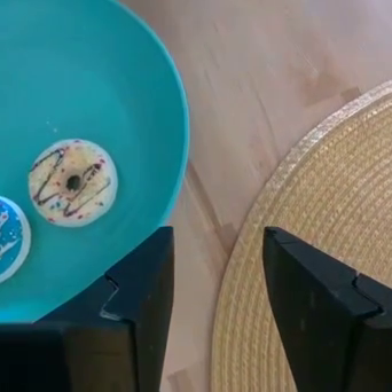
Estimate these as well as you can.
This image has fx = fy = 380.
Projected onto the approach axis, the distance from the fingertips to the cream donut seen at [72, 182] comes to 9.2 centimetres.
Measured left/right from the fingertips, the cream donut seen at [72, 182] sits 7.4 centimetres to the left.
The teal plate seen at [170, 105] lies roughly 12.0 centimetres from the fingertips.
